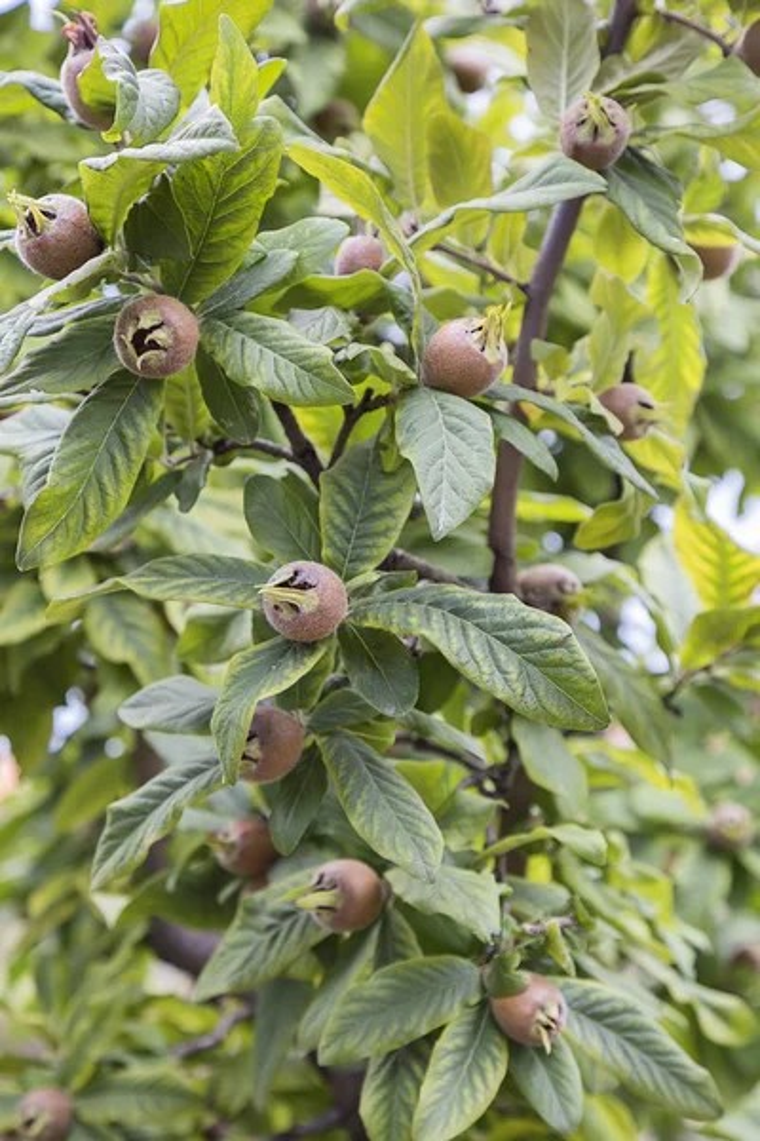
What's the physical length of the ripening fruit @ <76, 67> in metres?
approx. 0.044 m

how wide would u say the green leaf @ <498, 649> is
[metres]
approx. 0.033 m

i need the depth for the green leaf @ <498, 649>
[metres]
approx. 0.665 m

